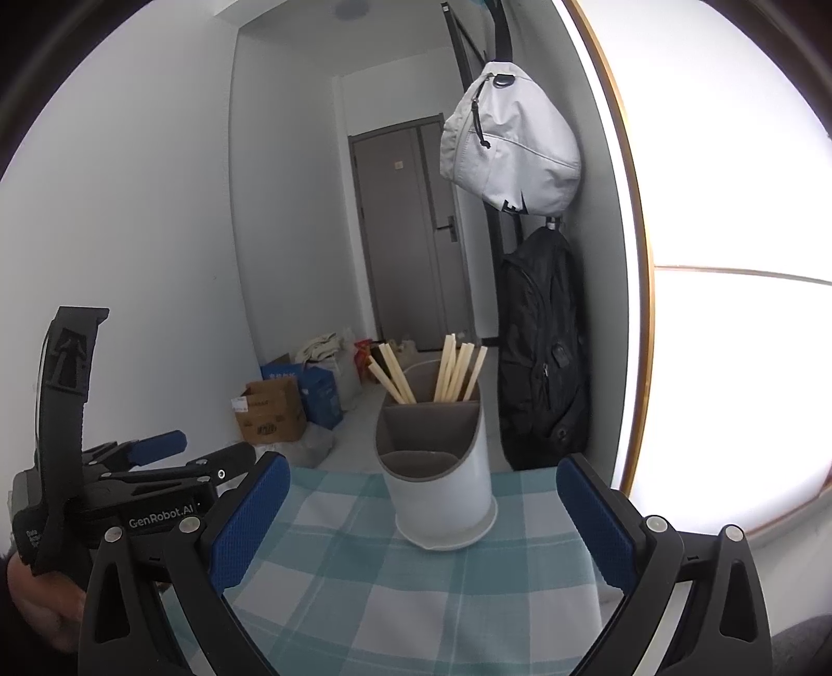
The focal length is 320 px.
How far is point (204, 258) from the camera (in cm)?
106.8
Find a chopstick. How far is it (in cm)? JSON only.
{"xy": [377, 369], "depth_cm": 34.2}
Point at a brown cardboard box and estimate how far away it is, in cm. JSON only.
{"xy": [270, 412], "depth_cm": 116.8}
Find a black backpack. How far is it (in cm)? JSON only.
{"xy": [544, 374], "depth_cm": 49.8}
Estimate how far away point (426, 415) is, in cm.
32.7
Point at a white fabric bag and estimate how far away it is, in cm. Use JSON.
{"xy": [509, 148], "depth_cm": 39.5}
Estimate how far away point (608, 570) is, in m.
0.065
